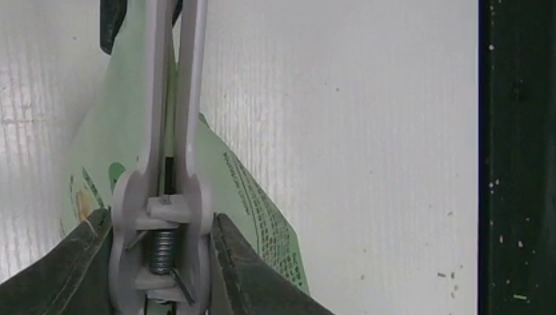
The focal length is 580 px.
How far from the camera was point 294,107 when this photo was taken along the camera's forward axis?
347mm

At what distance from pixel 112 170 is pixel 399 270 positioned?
0.785ft

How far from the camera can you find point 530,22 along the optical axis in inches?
15.60

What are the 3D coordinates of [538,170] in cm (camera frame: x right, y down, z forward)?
(16.6, 0.8, 40.7)

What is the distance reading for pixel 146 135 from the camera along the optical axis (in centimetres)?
14.3

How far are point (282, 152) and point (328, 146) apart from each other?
0.098ft

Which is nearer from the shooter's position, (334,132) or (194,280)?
(194,280)

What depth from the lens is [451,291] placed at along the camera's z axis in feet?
1.29

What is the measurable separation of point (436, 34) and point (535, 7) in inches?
2.80

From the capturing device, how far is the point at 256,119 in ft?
1.12

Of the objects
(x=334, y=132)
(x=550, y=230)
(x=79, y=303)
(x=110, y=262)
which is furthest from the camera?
(x=550, y=230)

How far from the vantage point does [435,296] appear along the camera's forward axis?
1.281 feet

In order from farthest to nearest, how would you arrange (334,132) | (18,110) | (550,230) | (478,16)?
(550,230), (478,16), (334,132), (18,110)

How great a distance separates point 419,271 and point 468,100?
11.2 cm

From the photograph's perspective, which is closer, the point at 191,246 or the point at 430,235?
the point at 191,246

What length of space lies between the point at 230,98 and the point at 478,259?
196mm

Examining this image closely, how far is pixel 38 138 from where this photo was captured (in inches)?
11.72

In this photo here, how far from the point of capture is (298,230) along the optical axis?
35.4 centimetres

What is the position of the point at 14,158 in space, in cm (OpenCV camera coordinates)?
(-14.3, 0.0, 29.4)

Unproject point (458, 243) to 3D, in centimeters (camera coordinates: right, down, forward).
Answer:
(11.2, 5.5, 39.3)

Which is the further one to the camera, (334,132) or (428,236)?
(428,236)

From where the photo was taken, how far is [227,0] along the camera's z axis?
0.33m

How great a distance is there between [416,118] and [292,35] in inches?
3.74
